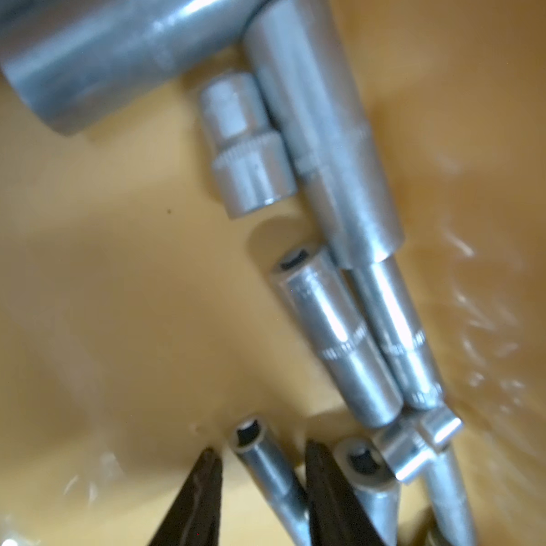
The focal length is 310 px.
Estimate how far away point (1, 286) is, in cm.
7.3
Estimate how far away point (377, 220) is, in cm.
6.8
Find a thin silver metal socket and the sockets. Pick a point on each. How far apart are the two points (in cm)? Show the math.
Thin silver metal socket: at (264, 467), depth ≈ 8.5 cm
Sockets: at (337, 341), depth ≈ 7.7 cm
Difference in the image plane ≈ 3.9 cm
Depth difference = 8.5 - 7.7 = 0.8 cm
Distance = √(difference in the image plane² + depth difference²) = √(3.9² + 0.8²) = 4.0 cm
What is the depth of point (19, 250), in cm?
7.1
